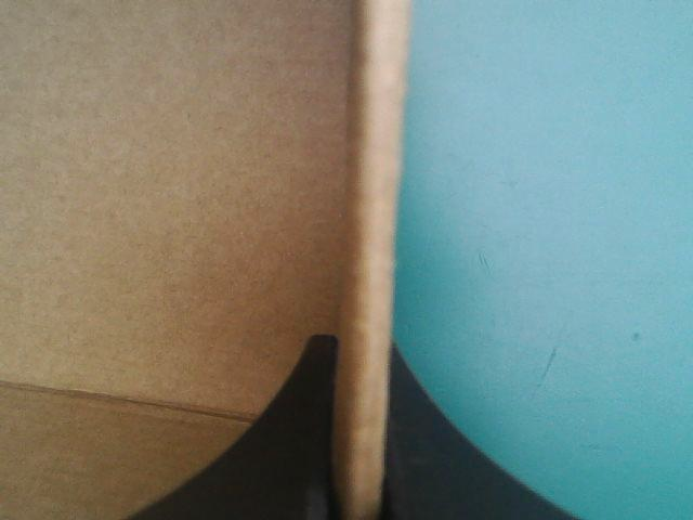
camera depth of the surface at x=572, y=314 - 24.1 centimeters.
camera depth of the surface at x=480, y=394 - 24.7 centimeters.
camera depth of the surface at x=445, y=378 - 24.8 centimeters.
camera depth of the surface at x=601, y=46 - 23.6 centimeters.
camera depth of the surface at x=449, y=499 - 6.3 centimeters.
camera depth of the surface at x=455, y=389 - 24.8 centimeters.
